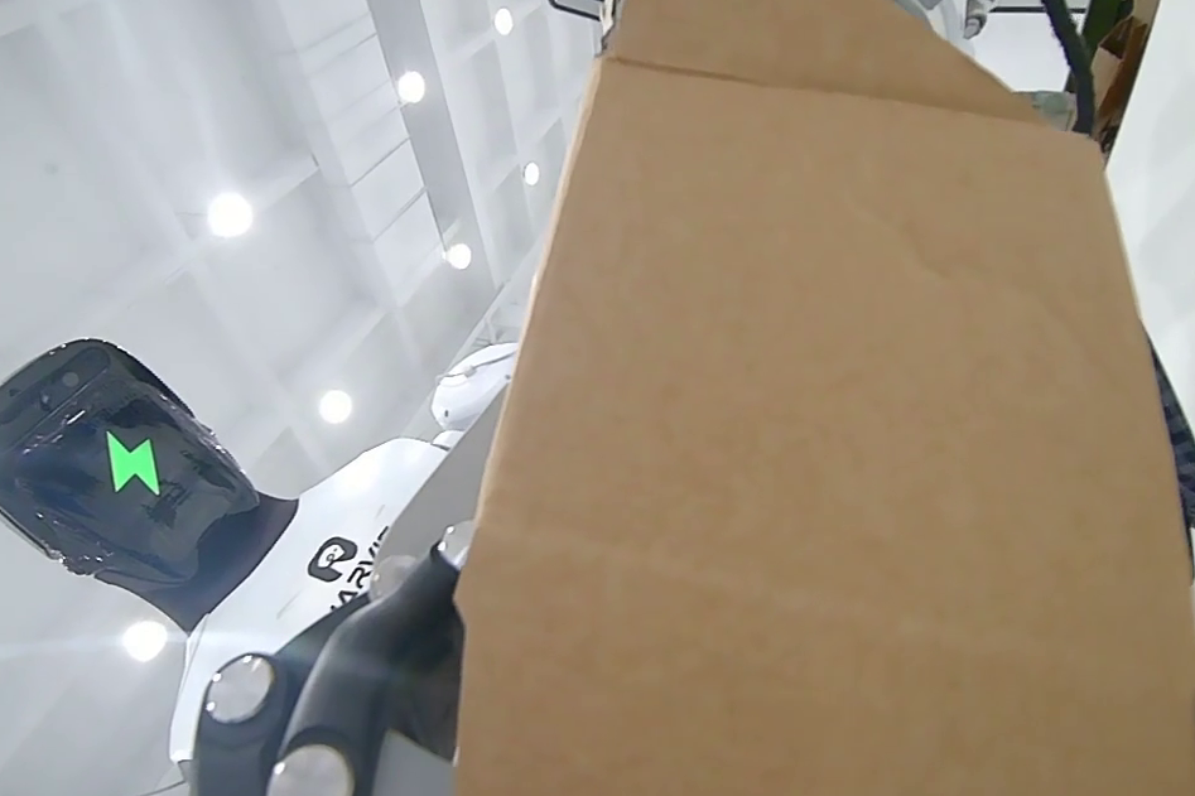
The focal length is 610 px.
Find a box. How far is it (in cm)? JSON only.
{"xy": [830, 720], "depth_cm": 5.2}
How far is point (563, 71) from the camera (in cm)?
567.6
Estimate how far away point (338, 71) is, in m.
3.838
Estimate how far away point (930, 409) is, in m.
0.064
